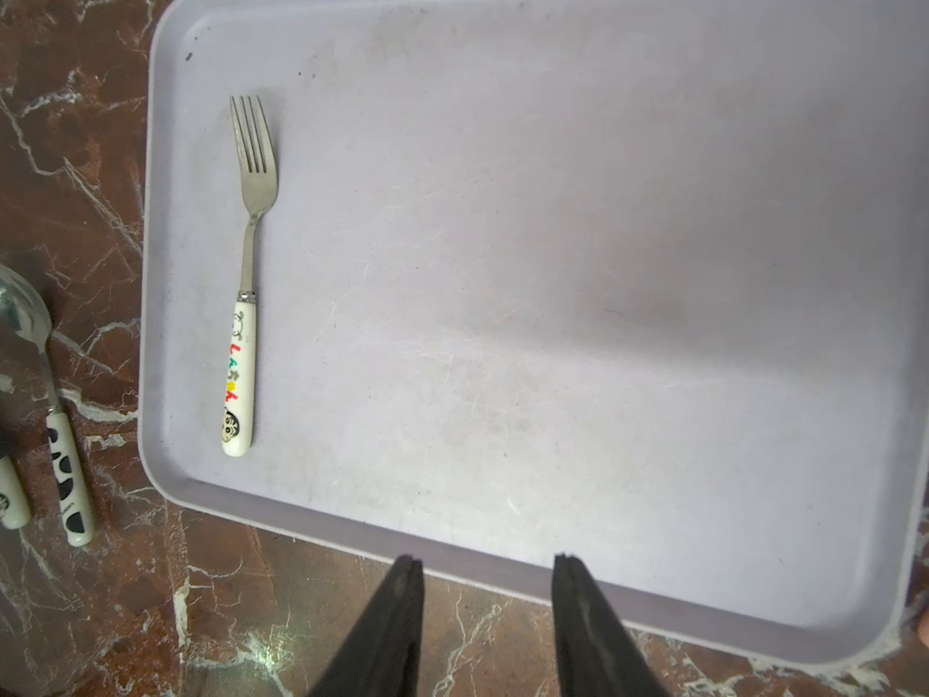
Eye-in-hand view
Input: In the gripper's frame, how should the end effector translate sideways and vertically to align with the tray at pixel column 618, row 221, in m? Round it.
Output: You'd move 0.06 m right and 0.05 m up.
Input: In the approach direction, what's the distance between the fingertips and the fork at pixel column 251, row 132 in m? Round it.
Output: 0.18 m ahead.
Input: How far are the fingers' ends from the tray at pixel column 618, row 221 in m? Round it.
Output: Looks like 0.15 m.
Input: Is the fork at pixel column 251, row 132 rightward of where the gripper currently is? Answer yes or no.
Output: No.
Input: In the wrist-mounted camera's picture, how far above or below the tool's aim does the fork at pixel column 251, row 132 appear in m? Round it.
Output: Approximately 0.09 m up.
